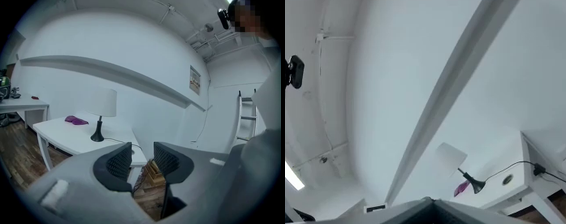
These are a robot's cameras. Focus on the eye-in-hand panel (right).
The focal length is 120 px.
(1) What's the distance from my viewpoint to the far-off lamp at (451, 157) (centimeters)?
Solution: 62.5 cm
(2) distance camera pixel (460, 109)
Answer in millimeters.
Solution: 995 mm
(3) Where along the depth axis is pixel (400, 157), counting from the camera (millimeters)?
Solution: 1416 mm
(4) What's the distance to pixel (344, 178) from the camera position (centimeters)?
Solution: 317.7 cm
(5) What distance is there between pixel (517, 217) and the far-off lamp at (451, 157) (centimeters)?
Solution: 112.3 cm
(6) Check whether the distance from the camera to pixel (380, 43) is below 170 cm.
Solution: yes
